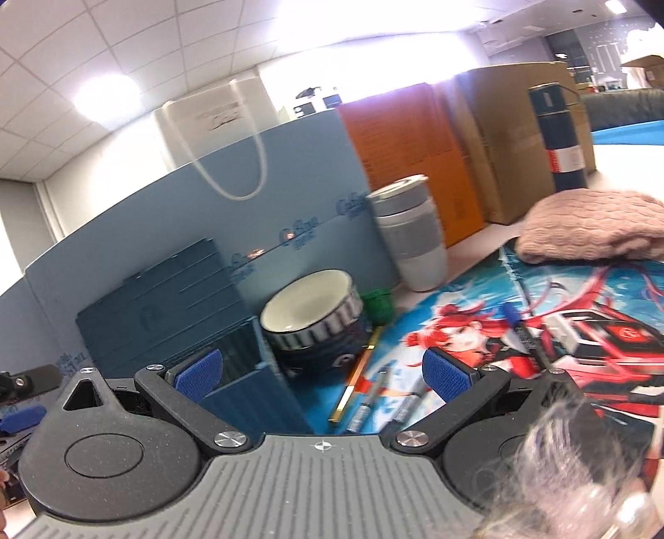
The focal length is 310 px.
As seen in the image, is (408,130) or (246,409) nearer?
(246,409)

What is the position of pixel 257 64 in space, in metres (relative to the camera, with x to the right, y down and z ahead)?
(-0.836, -2.806, 3.360)

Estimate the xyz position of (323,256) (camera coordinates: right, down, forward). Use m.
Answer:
(0.004, -0.024, 0.403)

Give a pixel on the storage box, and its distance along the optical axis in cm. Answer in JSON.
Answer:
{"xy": [174, 298], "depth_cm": 30.9}

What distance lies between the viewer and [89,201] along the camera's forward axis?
308.6cm

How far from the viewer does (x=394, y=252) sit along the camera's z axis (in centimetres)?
40.2

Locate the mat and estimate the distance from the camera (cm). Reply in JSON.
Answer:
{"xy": [477, 331], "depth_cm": 28.6}

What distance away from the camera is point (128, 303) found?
0.984 ft

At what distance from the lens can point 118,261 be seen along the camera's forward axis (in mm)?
303

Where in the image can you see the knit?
(593, 227)

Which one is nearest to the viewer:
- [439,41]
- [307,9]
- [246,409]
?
[246,409]

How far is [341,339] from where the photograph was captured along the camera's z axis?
0.30 metres

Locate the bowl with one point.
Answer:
(311,319)

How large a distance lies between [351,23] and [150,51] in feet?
8.42

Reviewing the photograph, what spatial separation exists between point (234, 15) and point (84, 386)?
3191 millimetres

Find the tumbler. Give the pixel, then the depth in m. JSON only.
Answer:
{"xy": [408, 233], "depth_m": 0.373}

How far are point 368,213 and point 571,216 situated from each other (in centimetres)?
28.5

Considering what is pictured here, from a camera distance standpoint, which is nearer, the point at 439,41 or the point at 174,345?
the point at 174,345

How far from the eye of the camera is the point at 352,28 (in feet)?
10.50

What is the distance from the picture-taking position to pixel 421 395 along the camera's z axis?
245 mm

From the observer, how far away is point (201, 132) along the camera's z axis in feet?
1.11

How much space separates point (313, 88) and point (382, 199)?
3.84 m
